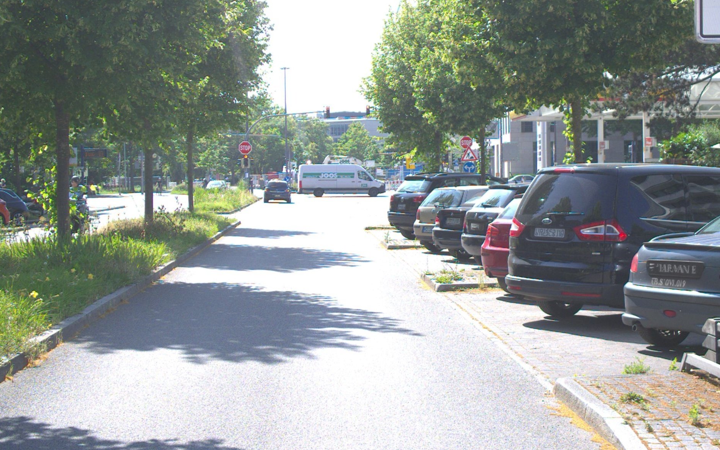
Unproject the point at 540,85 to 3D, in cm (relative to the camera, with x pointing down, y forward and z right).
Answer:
(-202, 1920, 264)

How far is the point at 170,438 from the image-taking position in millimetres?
7500

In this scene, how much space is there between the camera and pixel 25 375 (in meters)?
9.73

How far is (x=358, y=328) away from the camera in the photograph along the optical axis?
13.0 m

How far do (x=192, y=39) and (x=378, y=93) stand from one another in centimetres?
2302

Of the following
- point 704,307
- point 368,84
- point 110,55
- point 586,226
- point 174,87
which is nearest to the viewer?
point 704,307

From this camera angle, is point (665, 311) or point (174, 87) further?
point (174, 87)

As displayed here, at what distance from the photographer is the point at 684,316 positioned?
1114 centimetres

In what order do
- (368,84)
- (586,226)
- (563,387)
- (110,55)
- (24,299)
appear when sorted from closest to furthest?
(563,387) → (24,299) → (586,226) → (110,55) → (368,84)

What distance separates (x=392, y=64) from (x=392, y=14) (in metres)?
1.91

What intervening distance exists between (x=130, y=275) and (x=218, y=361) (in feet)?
20.5

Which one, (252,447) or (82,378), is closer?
(252,447)

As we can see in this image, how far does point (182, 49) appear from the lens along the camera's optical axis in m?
20.5

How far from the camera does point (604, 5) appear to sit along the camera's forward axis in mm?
18874

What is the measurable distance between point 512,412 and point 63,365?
12.2 ft

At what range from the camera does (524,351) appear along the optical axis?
448 inches

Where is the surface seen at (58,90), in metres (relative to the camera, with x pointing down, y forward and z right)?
(-1.90, 18.65, -4.29)

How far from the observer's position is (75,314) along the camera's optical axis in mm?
12799

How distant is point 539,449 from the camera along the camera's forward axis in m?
7.34

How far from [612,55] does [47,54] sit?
828 centimetres

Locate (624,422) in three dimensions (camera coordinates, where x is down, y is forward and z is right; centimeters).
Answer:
(114, 762, 153)

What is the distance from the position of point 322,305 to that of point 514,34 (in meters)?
6.48

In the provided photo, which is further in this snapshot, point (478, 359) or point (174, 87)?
point (174, 87)
